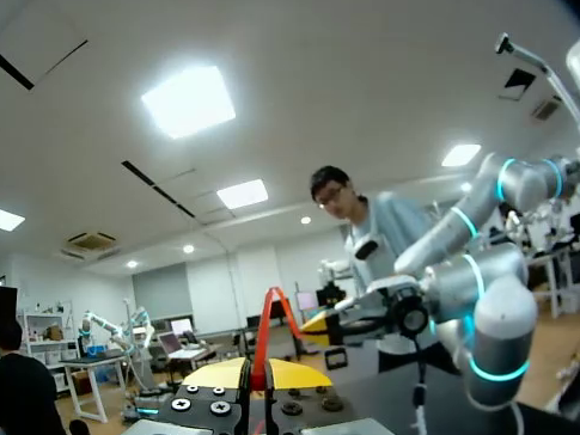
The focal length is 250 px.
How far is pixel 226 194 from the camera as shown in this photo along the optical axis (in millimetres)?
3226

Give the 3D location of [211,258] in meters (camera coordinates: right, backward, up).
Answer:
(-1.640, -5.057, -0.847)

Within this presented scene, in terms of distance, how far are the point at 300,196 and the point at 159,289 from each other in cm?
370.2

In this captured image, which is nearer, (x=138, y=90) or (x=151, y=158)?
(x=138, y=90)

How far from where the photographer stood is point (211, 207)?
3540 mm

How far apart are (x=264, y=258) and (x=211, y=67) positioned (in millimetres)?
4003

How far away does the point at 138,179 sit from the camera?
7.765 ft

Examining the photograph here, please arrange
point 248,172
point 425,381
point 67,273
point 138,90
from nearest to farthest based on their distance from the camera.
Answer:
1. point 425,381
2. point 138,90
3. point 248,172
4. point 67,273

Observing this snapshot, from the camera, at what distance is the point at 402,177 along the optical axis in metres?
4.021

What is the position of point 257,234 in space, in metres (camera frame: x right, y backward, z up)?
(-0.607, -4.757, -0.326)

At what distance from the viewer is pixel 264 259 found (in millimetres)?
4976

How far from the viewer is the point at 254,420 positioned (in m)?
0.524

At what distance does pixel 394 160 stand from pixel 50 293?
20.431ft

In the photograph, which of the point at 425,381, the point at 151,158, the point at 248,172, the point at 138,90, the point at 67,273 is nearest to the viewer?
the point at 425,381

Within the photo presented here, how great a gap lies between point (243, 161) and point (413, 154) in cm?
244.0

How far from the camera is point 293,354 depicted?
14.362 ft

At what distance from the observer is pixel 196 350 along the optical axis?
2.248 meters

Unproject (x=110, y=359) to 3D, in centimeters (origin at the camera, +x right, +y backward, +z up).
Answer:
(-204.7, -203.2, -158.8)

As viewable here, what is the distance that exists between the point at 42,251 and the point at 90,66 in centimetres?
377.8

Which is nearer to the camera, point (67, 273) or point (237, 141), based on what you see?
point (237, 141)

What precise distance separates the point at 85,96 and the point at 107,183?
123.9 cm

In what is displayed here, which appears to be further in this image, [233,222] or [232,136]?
[233,222]

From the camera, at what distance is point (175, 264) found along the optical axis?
16.549ft
